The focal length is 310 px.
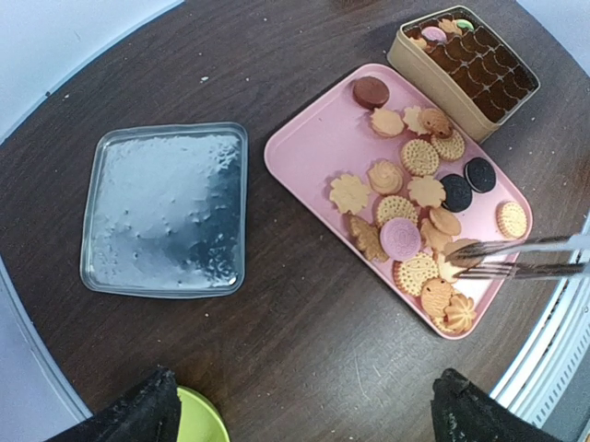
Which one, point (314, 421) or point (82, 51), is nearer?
point (314, 421)

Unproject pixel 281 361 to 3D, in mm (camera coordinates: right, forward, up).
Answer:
(-21, 286, -128)

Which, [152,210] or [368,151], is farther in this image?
[368,151]

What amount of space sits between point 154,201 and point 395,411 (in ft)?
1.122

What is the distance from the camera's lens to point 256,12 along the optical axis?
15.06 inches

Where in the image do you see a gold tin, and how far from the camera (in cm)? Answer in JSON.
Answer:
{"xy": [466, 64], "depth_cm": 33.1}

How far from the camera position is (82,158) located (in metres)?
0.310

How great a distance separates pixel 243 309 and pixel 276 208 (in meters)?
0.108

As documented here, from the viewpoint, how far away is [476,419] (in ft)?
0.208

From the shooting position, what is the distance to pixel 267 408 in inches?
10.79

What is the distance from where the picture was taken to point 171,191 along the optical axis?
1.013 ft

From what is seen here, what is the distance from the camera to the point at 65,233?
0.289 meters

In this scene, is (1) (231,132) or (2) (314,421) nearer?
(2) (314,421)

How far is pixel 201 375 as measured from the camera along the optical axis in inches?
10.83

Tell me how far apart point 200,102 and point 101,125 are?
0.440 ft

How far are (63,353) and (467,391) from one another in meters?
0.381

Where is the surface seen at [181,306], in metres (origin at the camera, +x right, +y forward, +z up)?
(-0.122, 0.288, -0.075)

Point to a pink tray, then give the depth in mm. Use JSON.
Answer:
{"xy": [313, 147], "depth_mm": 335}

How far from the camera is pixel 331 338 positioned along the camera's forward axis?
0.296 metres
